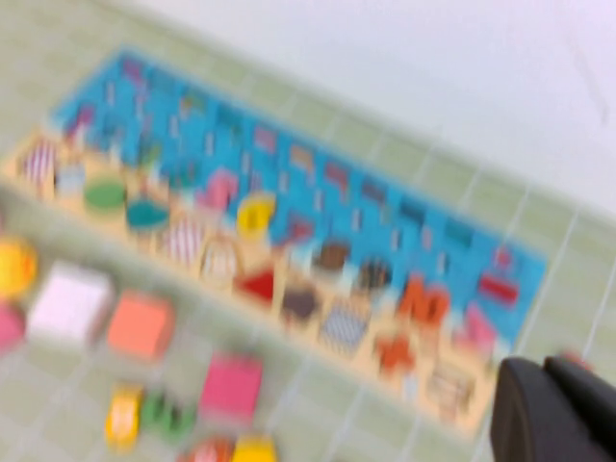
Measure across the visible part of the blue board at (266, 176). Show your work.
Real size ≈ 44.8 cm
Edge pixels: (84, 85), (528, 309)
Apparent size = √((528 − 84)² + (309 − 85)²) = 497 px
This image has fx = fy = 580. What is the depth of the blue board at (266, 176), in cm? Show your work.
Distance from the camera = focal length × real size ÷ apparent size = 580 × 44.8 ÷ 497 = 52.3 cm
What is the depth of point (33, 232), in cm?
47.8
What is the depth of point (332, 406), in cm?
44.1
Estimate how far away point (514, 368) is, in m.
0.107
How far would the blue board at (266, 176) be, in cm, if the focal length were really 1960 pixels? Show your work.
Distance from the camera = focal length × real size ÷ apparent size = 1960 × 44.8 ÷ 497 = 176.7 cm
